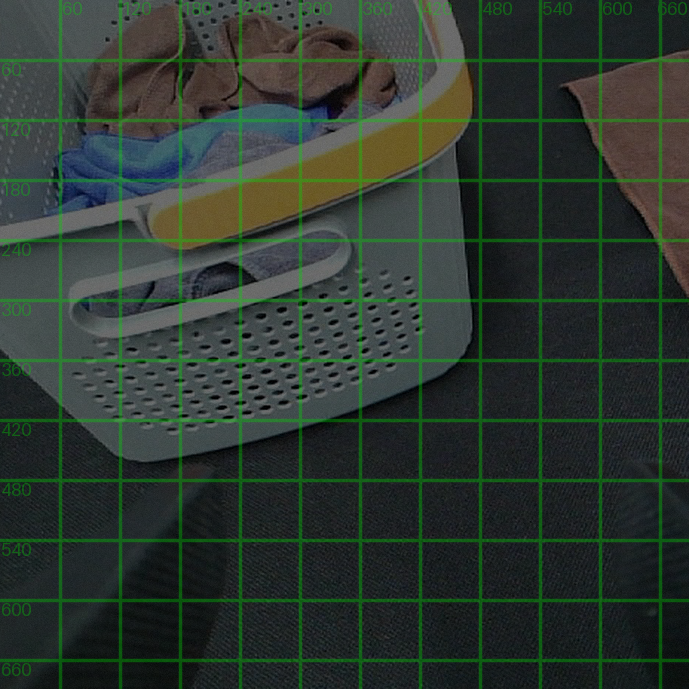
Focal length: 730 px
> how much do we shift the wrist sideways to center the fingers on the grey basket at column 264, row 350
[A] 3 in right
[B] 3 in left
B
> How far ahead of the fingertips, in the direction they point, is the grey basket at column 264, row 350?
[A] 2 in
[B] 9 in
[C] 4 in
B
